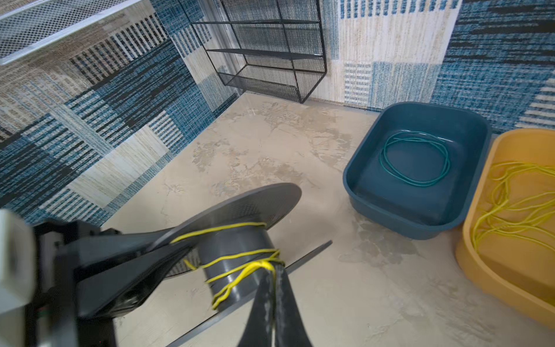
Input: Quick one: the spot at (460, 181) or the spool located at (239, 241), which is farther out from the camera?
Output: The spot at (460, 181)
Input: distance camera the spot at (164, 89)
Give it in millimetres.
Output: 619 mm
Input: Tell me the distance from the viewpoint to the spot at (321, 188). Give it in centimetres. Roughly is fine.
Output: 41 cm
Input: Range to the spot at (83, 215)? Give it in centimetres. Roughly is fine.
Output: 57 cm
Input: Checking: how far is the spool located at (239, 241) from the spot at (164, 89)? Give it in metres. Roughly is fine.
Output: 0.62 m
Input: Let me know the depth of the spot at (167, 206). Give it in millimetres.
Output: 511 mm
